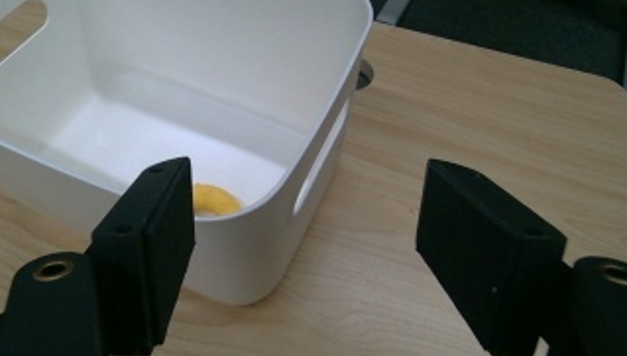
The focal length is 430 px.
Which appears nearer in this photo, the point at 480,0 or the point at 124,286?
the point at 124,286

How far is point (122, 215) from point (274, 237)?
14.5 cm

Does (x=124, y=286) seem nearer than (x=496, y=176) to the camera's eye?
Yes

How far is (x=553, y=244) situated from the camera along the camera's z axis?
72 mm

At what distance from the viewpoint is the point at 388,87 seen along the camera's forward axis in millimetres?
416

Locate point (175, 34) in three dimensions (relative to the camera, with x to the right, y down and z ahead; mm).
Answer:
(-118, -123, 355)

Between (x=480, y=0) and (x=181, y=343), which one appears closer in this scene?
(x=181, y=343)

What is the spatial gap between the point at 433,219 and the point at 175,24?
0.317m

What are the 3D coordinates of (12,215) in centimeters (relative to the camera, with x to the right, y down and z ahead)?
(-24.5, 3.1, 32.4)

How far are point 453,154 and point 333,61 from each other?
0.141m

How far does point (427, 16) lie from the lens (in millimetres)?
1469

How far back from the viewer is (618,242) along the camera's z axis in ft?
1.116

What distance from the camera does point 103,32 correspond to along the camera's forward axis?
363 mm

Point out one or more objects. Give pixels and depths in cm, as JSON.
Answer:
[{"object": "bin", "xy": [179, 28], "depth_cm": 34.9}]

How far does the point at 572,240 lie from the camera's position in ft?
1.110

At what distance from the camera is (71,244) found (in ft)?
1.027

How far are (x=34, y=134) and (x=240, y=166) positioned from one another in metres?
0.180

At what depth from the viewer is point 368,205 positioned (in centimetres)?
34.5
